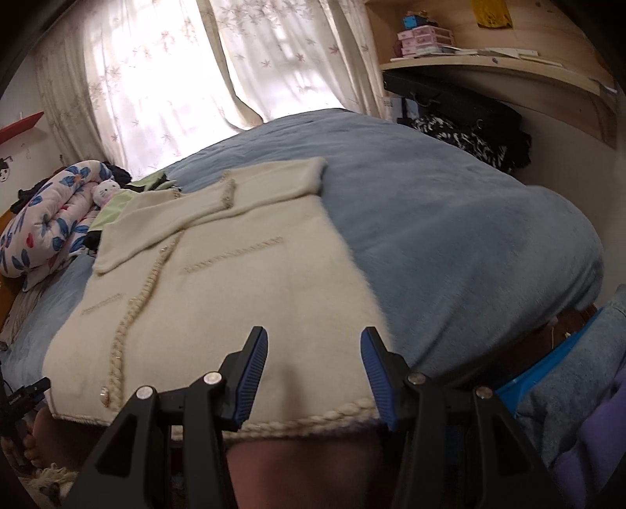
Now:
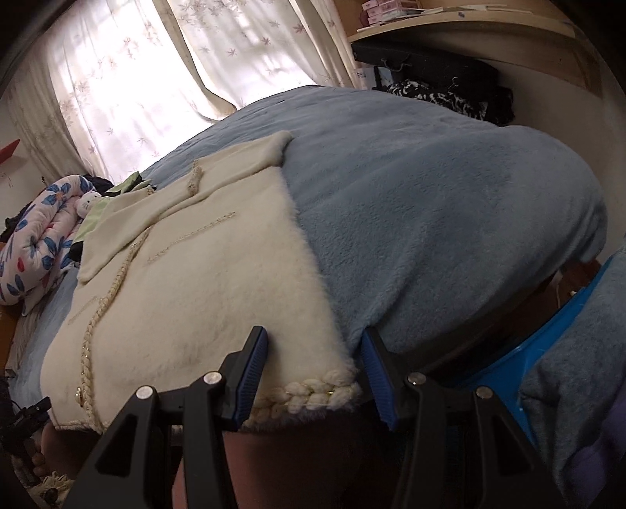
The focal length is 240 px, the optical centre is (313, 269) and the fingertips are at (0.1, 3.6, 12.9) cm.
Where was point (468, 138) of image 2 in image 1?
[496, 201]
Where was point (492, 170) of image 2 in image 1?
[514, 235]
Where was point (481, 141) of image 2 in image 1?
[507, 205]
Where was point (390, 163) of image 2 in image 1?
[432, 217]
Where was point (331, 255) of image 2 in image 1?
[388, 296]
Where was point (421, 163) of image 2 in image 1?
[460, 224]
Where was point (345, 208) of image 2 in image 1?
[399, 257]
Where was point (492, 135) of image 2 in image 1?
[516, 200]
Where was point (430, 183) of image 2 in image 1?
[466, 244]
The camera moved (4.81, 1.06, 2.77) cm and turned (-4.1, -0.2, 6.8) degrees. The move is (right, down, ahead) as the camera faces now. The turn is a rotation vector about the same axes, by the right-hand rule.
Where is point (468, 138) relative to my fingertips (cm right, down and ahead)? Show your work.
In image 1: (496, 201)
Lens distortion: too large to triangulate
Depth ≈ 16.3 cm
Right of the camera ≈ 14.4 cm
Down from the camera ≈ -12.2 cm
From the fingertips = (right, down, depth) − fingertips = (14.4, -12.2, 16.3) − (0.1, 3.6, 12.9) = (14.3, -15.8, 3.4) cm
Between the fingers? no
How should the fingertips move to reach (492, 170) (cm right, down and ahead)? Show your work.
In image 1: (514, 235)
Lens distortion: too large to triangulate
Depth ≈ 13.8 cm
Right of the camera ≈ 14.1 cm
Down from the camera ≈ -7.9 cm
From the fingertips = (right, down, depth) − fingertips = (14.1, -7.9, 13.8) − (0.1, 3.6, 12.9) = (14.0, -11.5, 0.9) cm
Between the fingers? no
